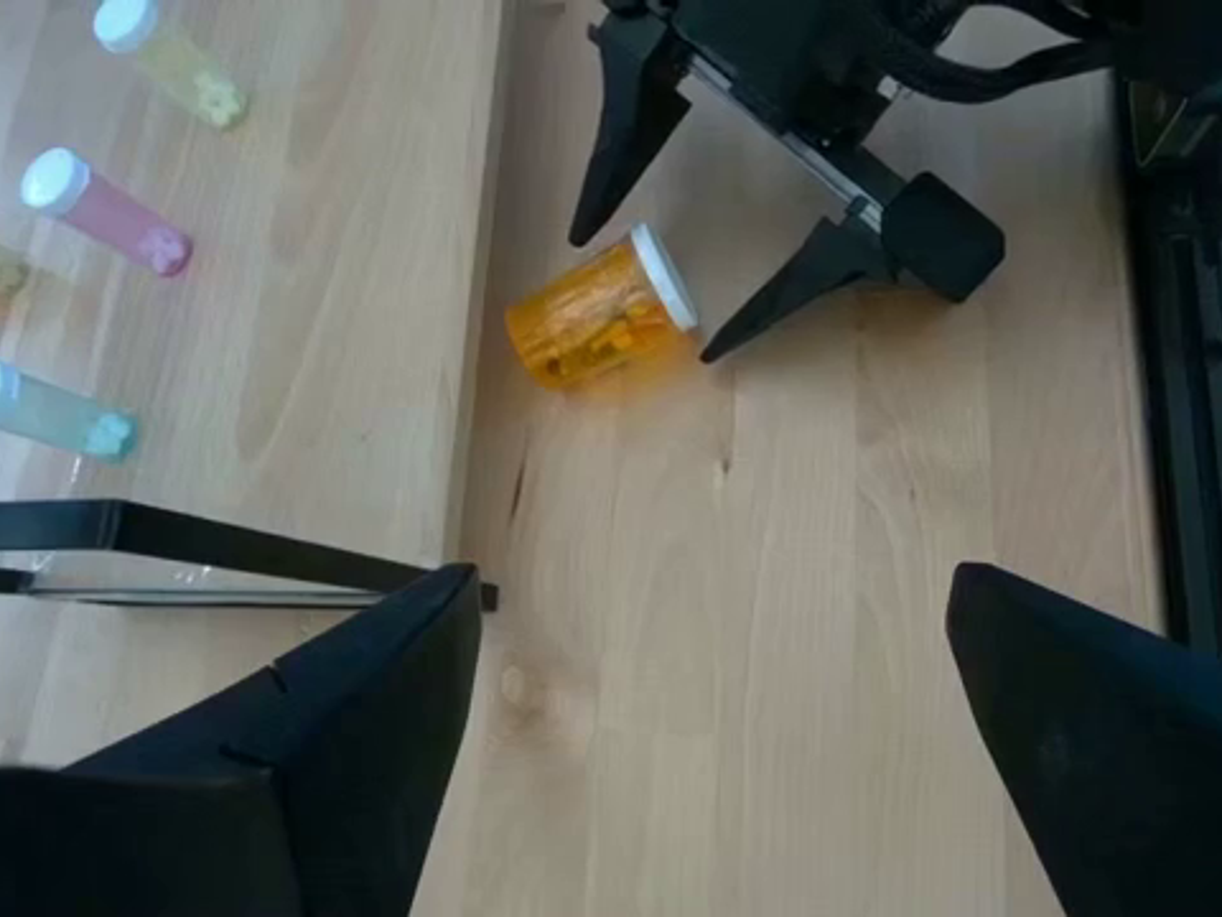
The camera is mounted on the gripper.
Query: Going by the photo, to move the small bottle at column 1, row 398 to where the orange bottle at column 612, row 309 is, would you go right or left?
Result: right
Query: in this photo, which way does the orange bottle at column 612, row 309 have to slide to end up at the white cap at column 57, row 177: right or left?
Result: left
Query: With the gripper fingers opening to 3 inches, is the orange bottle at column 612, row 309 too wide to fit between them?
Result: no
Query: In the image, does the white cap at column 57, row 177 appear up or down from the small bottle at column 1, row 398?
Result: up
